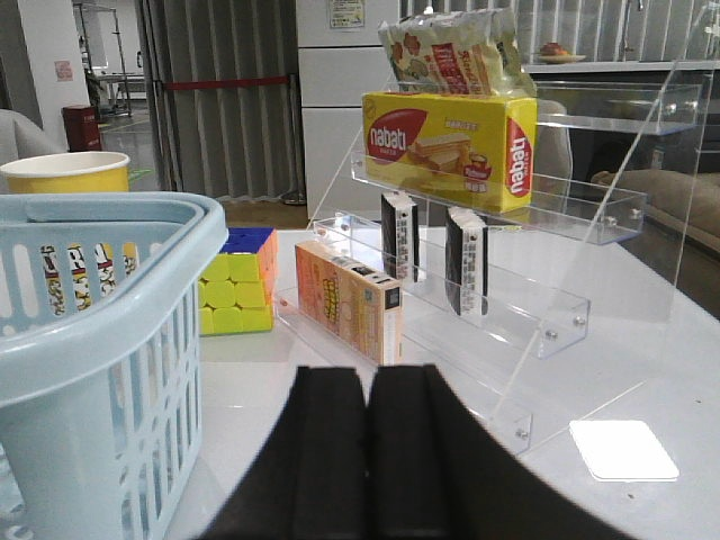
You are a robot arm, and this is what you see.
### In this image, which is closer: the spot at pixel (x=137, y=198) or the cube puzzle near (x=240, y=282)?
The spot at pixel (x=137, y=198)

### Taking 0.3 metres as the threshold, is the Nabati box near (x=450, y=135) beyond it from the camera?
Yes

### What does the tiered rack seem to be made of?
Clear plastic, likely acrylic

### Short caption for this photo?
Snack boxes on a tiered display stand

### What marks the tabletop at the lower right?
There is a plain white square on it.

